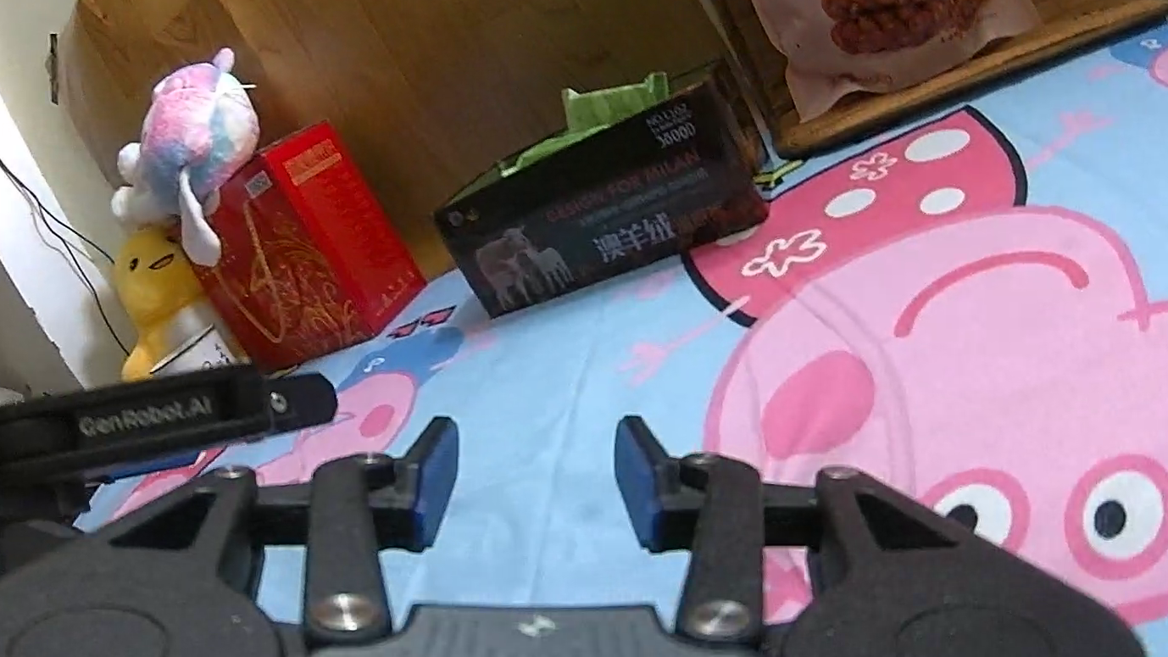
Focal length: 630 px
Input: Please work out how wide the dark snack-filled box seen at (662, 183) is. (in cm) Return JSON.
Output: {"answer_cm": 8.3}
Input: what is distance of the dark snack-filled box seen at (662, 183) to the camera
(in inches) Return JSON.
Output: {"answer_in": 13.6}
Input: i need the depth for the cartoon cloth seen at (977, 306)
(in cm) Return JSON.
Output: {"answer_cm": 18.0}
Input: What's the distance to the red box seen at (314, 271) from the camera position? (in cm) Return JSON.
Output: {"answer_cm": 55.6}
